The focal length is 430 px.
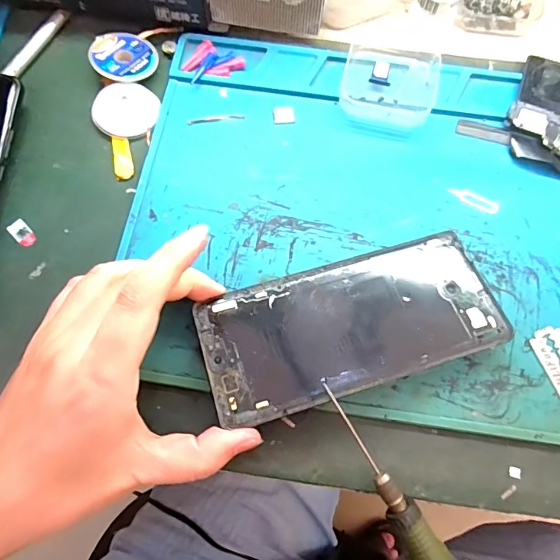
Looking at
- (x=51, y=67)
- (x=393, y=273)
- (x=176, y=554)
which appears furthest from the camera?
(x=176, y=554)

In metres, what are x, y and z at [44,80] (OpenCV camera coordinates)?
(-0.168, -0.142, 0.303)

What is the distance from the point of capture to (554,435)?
22.9cm

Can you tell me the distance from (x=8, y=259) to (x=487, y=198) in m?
0.304

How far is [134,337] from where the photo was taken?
182mm

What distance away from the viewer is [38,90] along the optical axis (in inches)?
11.78

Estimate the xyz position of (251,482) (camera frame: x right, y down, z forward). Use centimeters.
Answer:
(-2.8, 19.8, 41.6)

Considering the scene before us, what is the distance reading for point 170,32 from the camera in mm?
316

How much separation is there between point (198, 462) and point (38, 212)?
189 millimetres

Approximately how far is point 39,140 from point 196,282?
162 millimetres

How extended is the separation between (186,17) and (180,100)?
0.062m

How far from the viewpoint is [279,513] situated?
416mm

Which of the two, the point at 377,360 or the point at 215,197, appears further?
the point at 215,197

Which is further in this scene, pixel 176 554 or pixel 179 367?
pixel 176 554

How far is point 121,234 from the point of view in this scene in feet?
0.874

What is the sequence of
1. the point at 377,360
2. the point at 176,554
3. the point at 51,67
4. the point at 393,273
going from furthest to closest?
the point at 176,554
the point at 51,67
the point at 393,273
the point at 377,360

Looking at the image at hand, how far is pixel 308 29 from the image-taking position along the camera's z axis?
309mm

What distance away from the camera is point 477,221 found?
270mm

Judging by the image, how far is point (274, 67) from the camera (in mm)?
304

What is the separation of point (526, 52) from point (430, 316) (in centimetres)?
23.0

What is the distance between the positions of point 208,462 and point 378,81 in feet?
0.872

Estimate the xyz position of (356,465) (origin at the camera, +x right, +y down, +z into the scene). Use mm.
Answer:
(41, 99, 227)
